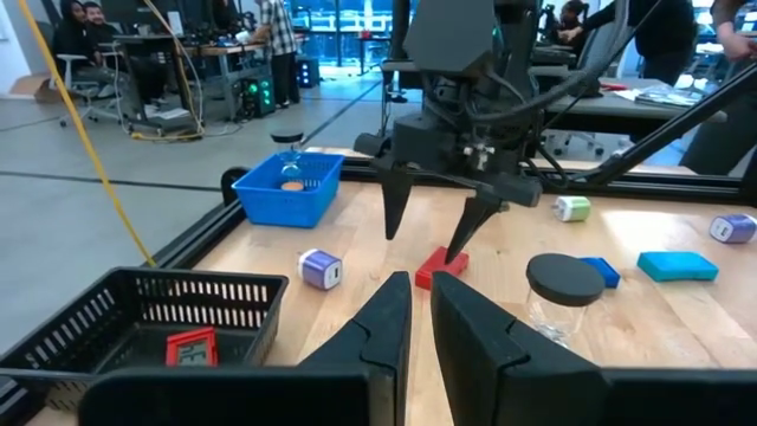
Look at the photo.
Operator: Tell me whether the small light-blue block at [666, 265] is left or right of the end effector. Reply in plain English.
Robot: To grasp the small light-blue block at [666, 265], the jaws have to slide right.
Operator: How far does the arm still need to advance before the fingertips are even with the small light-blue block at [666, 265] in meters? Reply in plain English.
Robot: Along where the gripper points, the separation between its tips and the small light-blue block at [666, 265] is 0.26 m.
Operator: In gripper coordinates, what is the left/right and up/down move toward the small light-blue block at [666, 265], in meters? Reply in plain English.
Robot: In the tool frame, pointing the fingers straight at the small light-blue block at [666, 265] calls for a shift of 0.28 m to the right and 0.13 m down.
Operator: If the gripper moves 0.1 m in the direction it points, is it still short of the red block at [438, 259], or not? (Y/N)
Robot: Y
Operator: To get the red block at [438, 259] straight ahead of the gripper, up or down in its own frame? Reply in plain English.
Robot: To aim directly at the red block at [438, 259], the end effector must shift, in its own frame, down.
